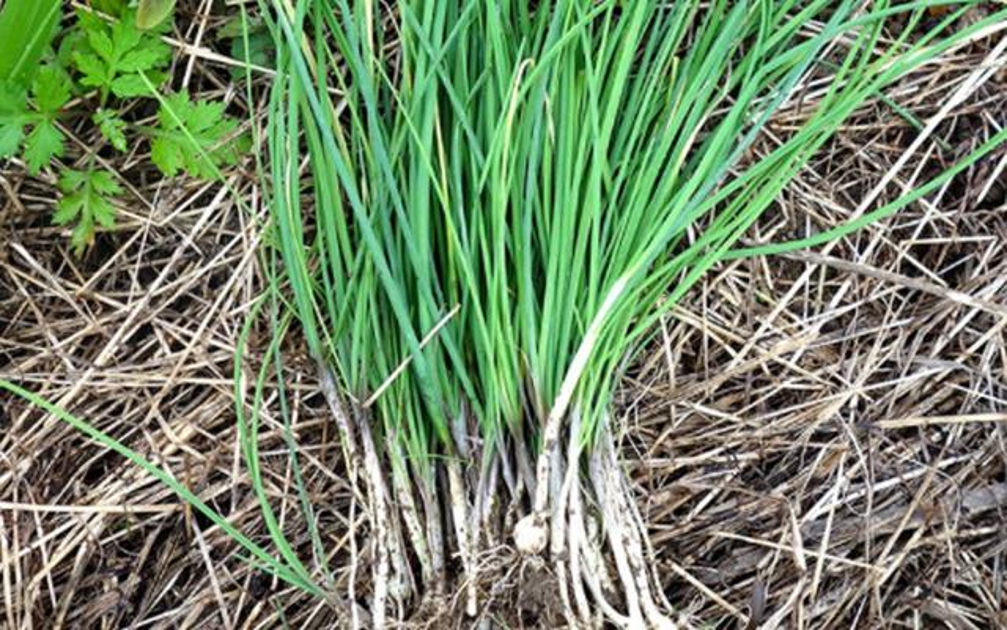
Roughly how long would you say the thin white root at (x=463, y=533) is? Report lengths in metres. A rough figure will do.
0.05m
